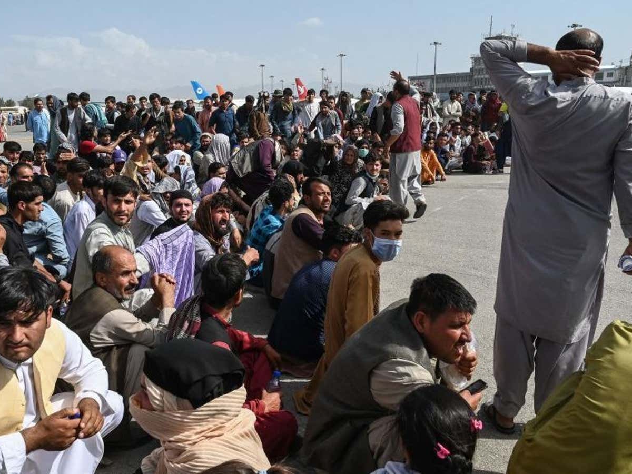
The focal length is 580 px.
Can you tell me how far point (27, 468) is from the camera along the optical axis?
2405 mm

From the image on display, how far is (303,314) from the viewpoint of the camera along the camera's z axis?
13.6ft

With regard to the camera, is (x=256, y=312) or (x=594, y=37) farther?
(x=256, y=312)

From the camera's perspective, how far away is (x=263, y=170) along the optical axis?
7.72 metres

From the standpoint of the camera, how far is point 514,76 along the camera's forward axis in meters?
3.10

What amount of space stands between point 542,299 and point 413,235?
520 cm

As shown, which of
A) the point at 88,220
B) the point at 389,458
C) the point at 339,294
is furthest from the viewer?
the point at 88,220

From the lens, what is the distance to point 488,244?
7.72 metres

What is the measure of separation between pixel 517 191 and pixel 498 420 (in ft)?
4.42

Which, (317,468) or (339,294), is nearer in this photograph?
(317,468)

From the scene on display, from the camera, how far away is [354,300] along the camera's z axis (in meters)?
3.44

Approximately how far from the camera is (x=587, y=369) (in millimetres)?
2221

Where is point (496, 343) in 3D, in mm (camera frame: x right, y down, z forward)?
(1038, 616, 3422)

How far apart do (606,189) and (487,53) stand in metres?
0.94

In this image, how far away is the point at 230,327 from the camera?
3367mm

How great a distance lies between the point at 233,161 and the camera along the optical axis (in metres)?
7.82

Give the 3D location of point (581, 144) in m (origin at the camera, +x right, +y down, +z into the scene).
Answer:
(1.31, -0.46, 2.95)

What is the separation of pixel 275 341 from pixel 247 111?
364 inches

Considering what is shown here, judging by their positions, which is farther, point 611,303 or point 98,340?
point 611,303

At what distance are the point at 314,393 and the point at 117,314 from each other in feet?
4.49

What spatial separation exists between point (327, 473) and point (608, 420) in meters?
1.32

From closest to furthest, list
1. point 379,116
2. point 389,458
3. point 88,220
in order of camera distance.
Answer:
1. point 389,458
2. point 88,220
3. point 379,116

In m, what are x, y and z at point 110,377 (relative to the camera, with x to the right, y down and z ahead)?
(-1.13, 0.78, 3.15)
